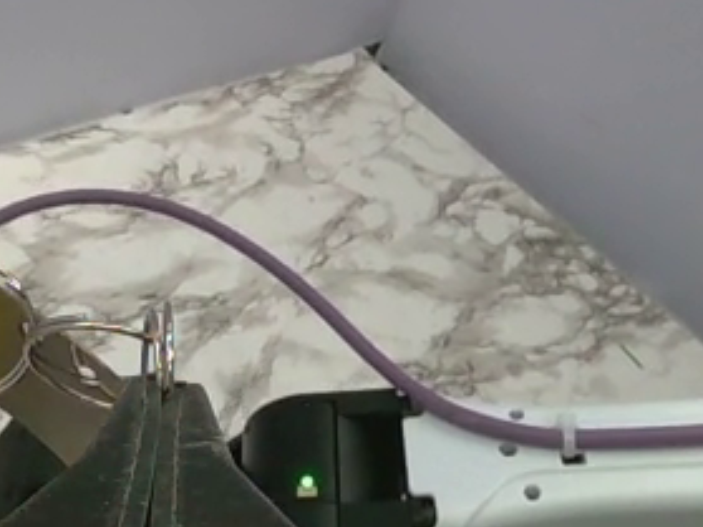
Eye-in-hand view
### What's the depth to the spot at pixel column 462, row 240? (in centimeters)
93.9

### Checking: how far is the spot at pixel column 497, row 490 from my camera right now? (in centimeters)
36.2

### The spot at pixel column 331, row 79 — depth? (in centimeters)
106.2

### Could you estimate how far the spot at pixel column 331, row 31 is from the camera? (in centimeters)
106.9

